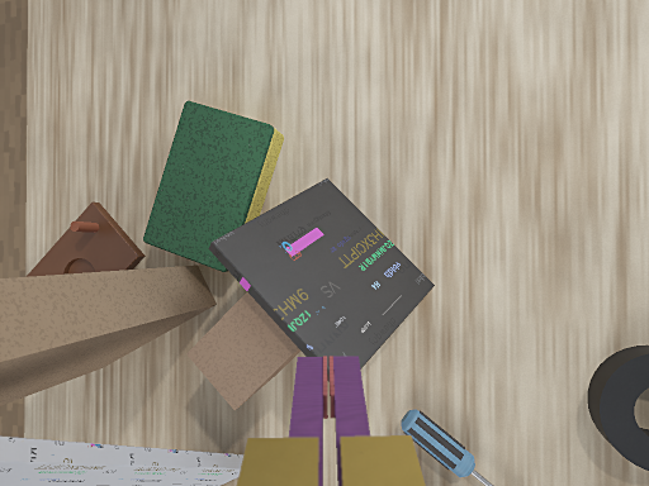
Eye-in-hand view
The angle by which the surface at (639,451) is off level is 0 degrees.
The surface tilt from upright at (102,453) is 0 degrees.
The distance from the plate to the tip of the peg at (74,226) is 2.0 centimetres.
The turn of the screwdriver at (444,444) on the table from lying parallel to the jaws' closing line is 38 degrees.
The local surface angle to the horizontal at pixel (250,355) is 0 degrees.
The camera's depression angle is 78 degrees.
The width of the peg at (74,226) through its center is 0.7 centimetres.
